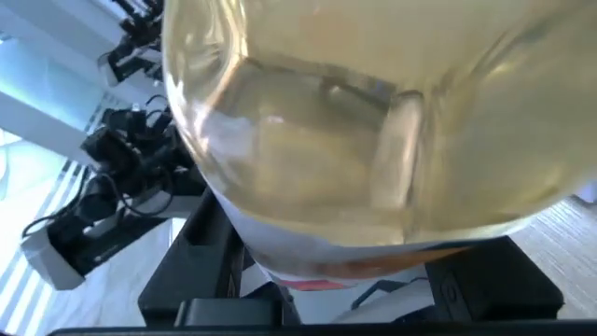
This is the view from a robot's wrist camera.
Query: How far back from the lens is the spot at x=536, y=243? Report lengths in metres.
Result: The spot at x=536, y=243 sits 0.310 meters from the camera.
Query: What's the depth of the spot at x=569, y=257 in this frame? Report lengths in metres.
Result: The spot at x=569, y=257 sits 0.290 meters from the camera.
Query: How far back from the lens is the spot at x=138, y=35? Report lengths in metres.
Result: The photo places the spot at x=138, y=35 at a depth of 1.433 meters.
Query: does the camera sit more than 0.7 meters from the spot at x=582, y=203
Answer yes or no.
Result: no
